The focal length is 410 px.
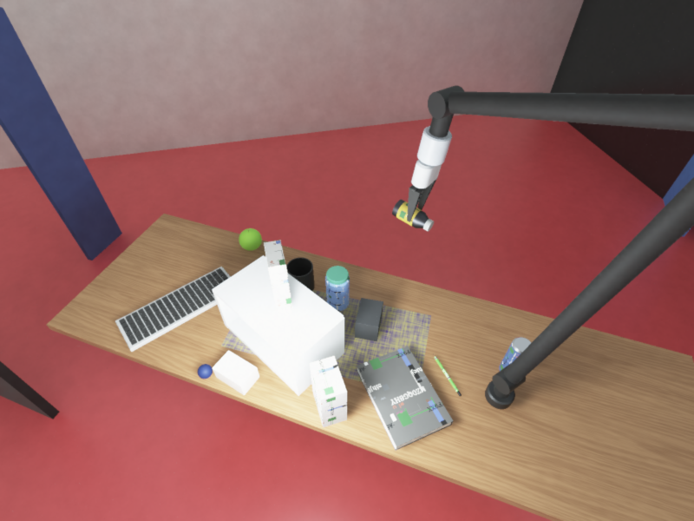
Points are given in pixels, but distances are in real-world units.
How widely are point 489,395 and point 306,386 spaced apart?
0.480 metres

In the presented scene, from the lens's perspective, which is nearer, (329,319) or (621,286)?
(621,286)

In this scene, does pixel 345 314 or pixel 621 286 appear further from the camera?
pixel 345 314

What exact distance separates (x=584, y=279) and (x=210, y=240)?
2103mm

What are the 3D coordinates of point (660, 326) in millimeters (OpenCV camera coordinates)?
(1661, 352, 2178)

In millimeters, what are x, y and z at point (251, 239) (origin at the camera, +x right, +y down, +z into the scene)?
(-333, -74, 1426)

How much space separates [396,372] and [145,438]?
128.3 cm

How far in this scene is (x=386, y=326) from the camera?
125.3 centimetres

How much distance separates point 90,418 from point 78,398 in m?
0.130

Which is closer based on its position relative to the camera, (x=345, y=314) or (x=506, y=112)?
(x=506, y=112)

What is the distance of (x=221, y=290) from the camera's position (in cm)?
112.9

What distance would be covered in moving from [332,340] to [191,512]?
106.4 cm

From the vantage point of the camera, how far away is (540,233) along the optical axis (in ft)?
8.810

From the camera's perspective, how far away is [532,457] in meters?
0.991

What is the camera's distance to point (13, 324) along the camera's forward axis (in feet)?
7.151

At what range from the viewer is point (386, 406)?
1050 millimetres

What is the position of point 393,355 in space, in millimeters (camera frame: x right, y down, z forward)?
(130, 266, 1153)

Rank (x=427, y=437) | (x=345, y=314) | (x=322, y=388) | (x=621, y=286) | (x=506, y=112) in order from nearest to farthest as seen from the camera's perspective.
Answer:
(x=621, y=286) < (x=506, y=112) < (x=322, y=388) < (x=427, y=437) < (x=345, y=314)

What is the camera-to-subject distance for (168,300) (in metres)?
1.297

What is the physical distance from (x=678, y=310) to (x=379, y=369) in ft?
6.781

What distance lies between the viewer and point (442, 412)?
1041 millimetres

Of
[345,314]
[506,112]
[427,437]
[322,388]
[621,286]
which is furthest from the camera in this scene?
[345,314]

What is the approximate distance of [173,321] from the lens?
4.074 feet
